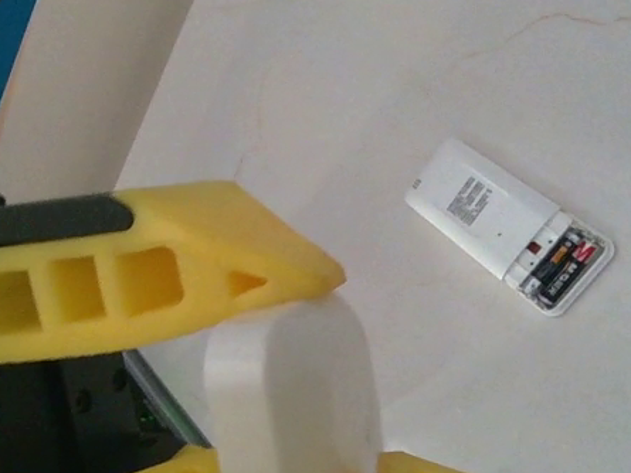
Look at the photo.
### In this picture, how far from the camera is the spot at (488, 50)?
0.38 m

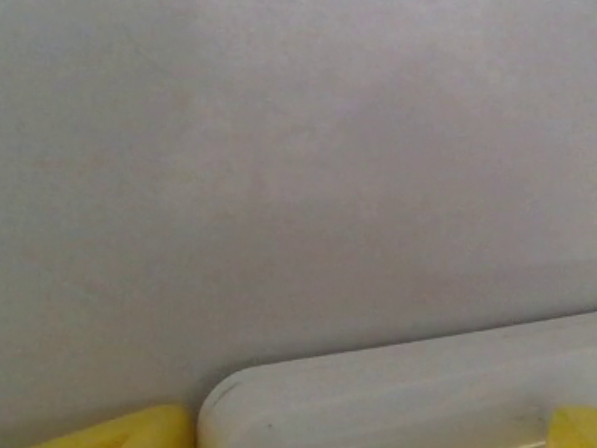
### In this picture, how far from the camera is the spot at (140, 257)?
0.09 m

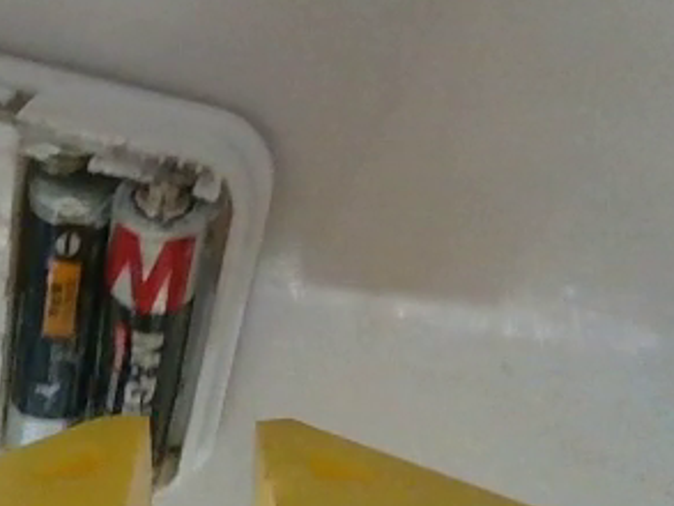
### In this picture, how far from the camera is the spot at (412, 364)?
0.11 m

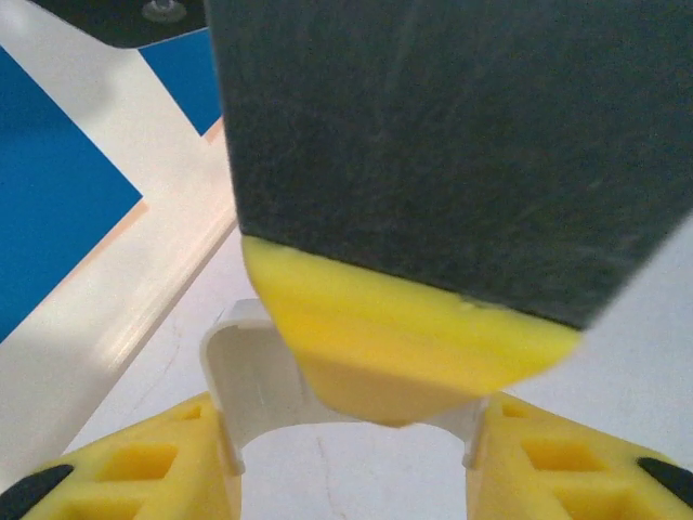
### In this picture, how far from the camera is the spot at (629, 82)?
0.04 m

